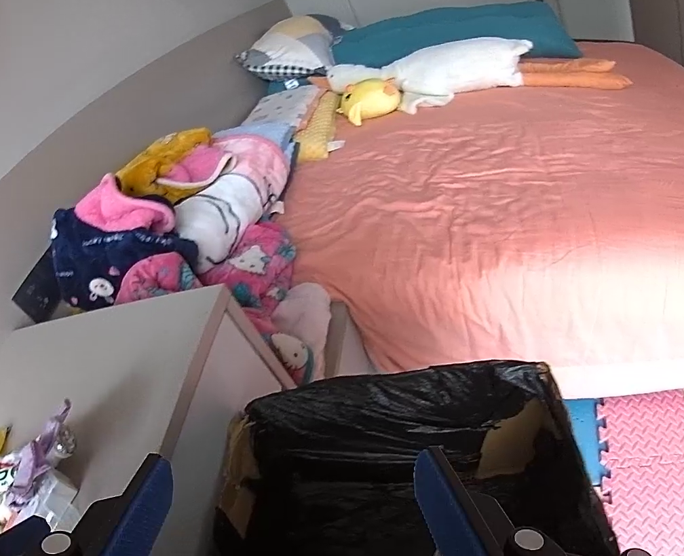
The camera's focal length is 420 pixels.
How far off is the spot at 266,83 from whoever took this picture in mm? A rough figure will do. About 1773 mm
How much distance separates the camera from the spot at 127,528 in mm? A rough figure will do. About 70 mm
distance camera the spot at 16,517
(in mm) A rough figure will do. About 253 mm
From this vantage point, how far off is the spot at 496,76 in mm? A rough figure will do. About 1256 mm
